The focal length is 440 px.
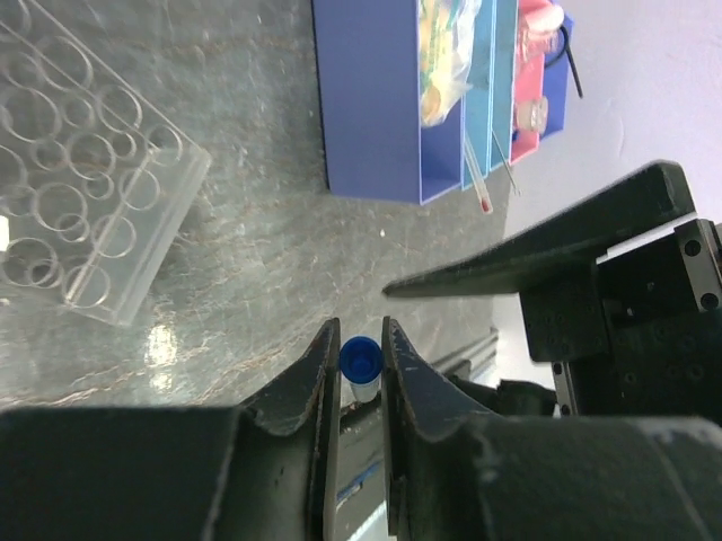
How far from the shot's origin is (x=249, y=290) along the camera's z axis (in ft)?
0.846

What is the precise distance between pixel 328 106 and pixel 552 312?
186 mm

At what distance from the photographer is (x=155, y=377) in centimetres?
21.0

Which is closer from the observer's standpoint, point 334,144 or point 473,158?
point 334,144

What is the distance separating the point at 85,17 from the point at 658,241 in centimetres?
23.6

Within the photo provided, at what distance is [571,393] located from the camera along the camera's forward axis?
20.6 cm

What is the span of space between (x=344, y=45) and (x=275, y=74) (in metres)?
0.048

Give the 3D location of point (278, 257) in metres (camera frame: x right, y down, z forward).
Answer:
(-0.055, -0.009, 0.275)

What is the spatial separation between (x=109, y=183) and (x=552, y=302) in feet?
0.664

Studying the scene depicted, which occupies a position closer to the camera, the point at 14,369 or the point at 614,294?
the point at 14,369

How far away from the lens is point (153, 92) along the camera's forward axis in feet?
0.621

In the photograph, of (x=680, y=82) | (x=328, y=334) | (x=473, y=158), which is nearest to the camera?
(x=328, y=334)

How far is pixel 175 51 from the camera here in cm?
19.5

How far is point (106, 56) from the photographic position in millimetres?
171

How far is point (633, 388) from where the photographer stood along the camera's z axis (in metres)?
0.174

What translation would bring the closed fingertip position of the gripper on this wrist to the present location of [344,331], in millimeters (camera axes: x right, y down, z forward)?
(-17, 30, 210)

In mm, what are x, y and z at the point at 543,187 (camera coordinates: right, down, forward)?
(320, -155, 801)

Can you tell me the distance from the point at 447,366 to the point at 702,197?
0.499 meters

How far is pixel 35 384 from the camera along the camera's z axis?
0.165 m

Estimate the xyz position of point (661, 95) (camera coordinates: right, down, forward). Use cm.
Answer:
(48.1, -29.0, 71.4)

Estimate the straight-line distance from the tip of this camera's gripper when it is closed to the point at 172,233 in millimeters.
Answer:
81

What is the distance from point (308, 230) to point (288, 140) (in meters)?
0.061

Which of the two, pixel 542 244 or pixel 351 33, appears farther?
pixel 351 33

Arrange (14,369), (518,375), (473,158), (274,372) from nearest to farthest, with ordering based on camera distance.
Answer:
(14,369) < (274,372) < (473,158) < (518,375)

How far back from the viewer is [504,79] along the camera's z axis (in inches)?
16.69

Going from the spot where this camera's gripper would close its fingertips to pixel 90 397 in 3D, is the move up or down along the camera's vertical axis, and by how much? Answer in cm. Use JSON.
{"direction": "down", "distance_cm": 3.4}

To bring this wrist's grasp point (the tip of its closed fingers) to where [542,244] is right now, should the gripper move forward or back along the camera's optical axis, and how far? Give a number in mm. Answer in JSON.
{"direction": "forward", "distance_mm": 31}
